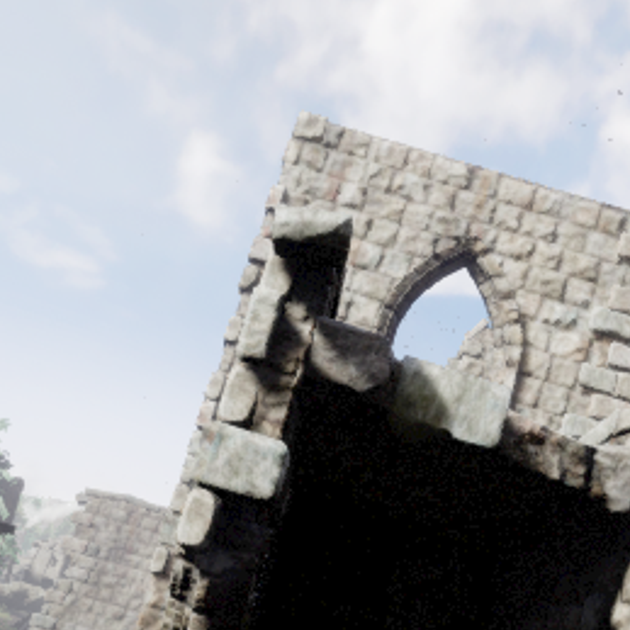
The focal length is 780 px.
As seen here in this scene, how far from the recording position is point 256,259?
1148 cm

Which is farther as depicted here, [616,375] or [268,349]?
[616,375]

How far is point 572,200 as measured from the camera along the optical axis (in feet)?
39.7

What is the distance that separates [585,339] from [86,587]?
59.5 ft

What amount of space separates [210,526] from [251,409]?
31.0 inches

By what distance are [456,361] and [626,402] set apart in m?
6.49

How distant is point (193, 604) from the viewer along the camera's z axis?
4655 millimetres

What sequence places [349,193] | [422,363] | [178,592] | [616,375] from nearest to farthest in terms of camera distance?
[178,592]
[422,363]
[616,375]
[349,193]

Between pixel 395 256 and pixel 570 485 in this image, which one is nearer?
pixel 570 485

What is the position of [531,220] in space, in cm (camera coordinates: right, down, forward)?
(324, -130, 1194)

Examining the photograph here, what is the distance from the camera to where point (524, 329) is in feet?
37.1

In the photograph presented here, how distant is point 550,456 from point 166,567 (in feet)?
20.1

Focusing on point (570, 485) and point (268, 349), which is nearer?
point (268, 349)

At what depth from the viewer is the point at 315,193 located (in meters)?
12.0

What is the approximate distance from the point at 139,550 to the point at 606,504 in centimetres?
2046

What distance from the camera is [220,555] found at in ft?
14.9

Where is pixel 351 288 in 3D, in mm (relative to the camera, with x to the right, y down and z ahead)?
(554, -291, 11431)

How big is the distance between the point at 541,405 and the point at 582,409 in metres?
0.60

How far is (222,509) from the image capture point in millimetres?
4562

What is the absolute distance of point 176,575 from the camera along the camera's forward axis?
4717 mm

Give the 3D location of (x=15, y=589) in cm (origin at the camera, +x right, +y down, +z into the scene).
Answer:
(-2621, 2432, 6584)

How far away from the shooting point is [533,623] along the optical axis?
7.45 metres

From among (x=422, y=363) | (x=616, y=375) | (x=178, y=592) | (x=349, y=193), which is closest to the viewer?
(x=178, y=592)
